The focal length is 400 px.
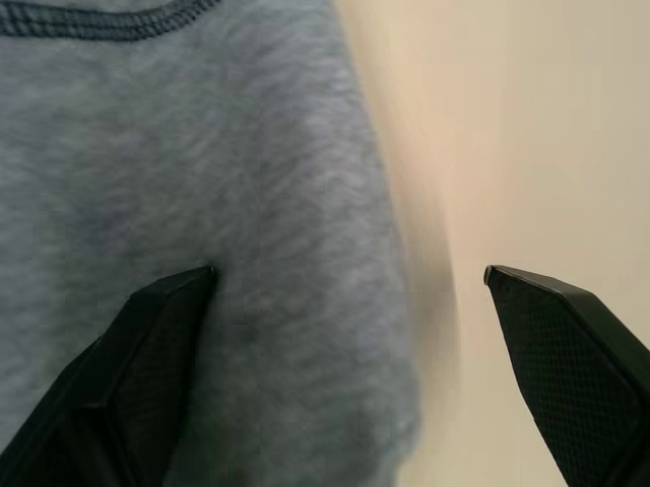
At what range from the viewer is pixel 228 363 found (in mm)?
83

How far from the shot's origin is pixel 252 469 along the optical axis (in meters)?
0.074

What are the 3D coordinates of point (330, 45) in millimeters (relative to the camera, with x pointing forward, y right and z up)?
(89, 2, 44)

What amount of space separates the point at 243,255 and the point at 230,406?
31 millimetres

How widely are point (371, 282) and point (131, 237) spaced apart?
0.175 ft

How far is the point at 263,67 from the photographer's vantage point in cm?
8.9

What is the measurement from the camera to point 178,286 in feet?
0.253

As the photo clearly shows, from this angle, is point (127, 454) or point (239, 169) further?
point (239, 169)

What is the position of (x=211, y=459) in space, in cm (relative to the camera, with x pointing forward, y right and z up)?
(7.8, -2.1, -4.3)

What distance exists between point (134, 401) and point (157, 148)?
5.6 centimetres

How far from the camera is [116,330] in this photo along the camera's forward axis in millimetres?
67

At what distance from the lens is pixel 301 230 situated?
0.260 ft

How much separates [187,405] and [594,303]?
80 mm

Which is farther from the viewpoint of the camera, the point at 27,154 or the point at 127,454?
the point at 27,154

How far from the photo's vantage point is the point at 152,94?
0.094 metres

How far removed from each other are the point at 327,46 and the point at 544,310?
0.072 meters

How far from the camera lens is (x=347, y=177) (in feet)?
0.261

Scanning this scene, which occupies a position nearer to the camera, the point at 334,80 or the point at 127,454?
the point at 127,454

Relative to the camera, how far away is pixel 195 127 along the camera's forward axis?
0.093 m

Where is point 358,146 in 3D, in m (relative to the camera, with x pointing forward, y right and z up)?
(0.081, 0.008, 0.020)

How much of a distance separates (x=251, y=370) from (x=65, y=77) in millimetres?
77
